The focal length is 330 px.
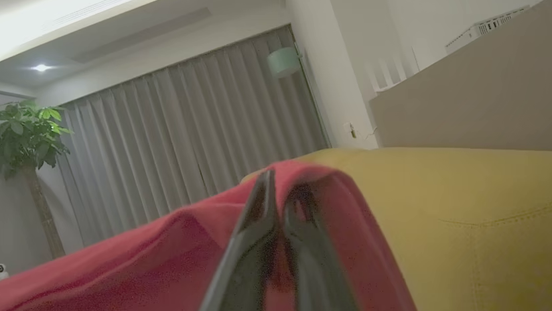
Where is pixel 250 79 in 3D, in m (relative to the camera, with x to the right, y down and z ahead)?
(-0.279, -0.843, 3.662)

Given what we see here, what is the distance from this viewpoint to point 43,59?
3324 millimetres

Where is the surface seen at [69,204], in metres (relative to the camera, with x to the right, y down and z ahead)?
(-2.322, 0.546, 3.707)

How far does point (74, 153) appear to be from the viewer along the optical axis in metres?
3.780

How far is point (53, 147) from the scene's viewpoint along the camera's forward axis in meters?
3.049

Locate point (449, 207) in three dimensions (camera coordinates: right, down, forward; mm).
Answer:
(230, 69, 437)

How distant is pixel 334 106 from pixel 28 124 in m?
2.756

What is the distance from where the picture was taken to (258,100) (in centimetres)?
365.4

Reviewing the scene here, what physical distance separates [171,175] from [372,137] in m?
2.613

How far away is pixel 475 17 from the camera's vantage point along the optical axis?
3.411ft

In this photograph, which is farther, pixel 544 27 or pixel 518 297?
pixel 544 27

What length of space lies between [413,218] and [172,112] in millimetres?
3534

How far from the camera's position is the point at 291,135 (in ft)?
11.891

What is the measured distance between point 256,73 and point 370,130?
221.9 centimetres

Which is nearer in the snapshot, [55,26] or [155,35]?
[55,26]

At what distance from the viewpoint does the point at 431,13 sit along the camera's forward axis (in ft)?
4.215

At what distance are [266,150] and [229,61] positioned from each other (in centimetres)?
107.7

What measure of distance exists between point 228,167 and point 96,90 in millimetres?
1755

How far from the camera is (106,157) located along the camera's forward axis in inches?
147.66

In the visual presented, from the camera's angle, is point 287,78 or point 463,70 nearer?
point 463,70

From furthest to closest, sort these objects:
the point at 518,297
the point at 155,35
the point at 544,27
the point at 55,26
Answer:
1. the point at 155,35
2. the point at 55,26
3. the point at 544,27
4. the point at 518,297

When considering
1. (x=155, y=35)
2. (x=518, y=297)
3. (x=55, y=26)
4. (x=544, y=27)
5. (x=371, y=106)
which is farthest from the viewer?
(x=155, y=35)

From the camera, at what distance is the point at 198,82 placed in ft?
12.156
